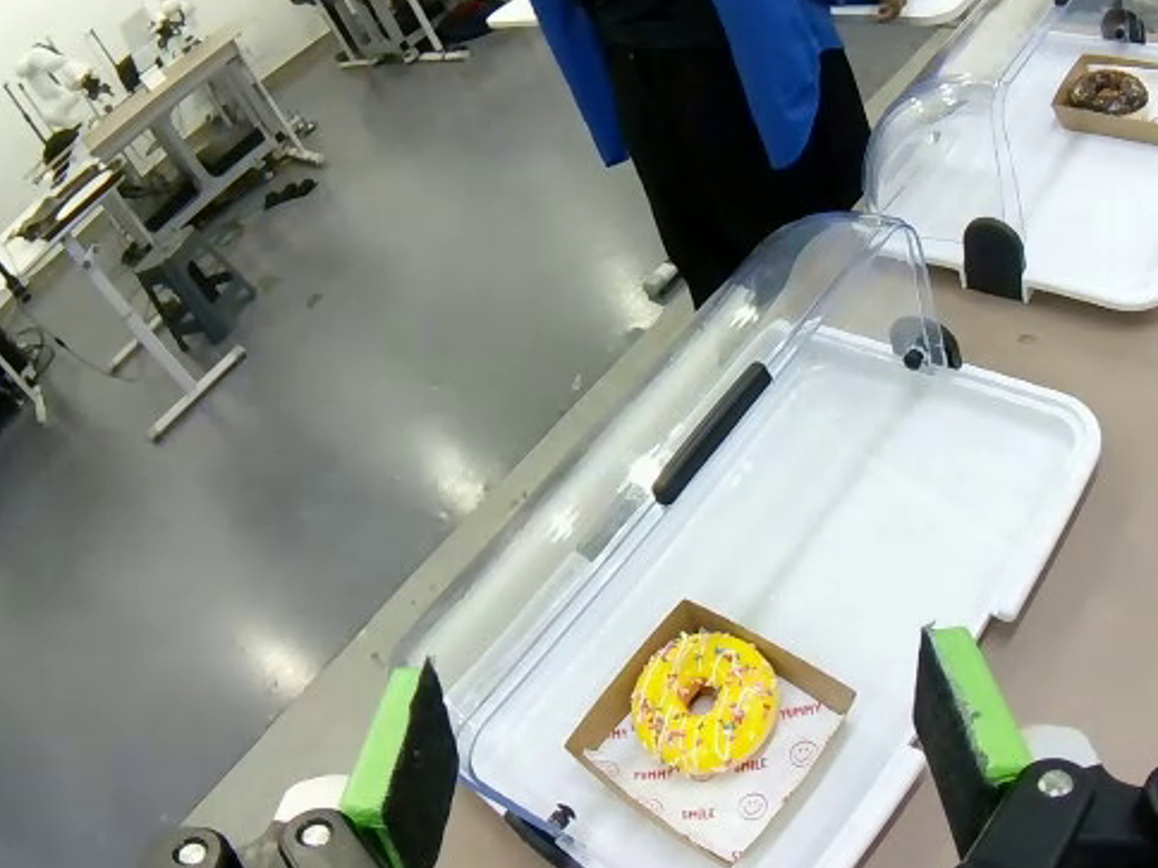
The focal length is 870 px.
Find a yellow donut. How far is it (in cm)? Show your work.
Pixel: (709, 742)
Edges: (656, 752), (757, 651)
Apparent size = sqrt((757 - 656)^2 + (752 - 651)^2) = 143 px
True size: about 9.0 cm
Distance from the camera = focal length * true size / apparent size = 870 * 9.0 / 143 = 54.8 cm
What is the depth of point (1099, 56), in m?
0.842
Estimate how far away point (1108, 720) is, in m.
0.441
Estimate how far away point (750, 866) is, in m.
0.456
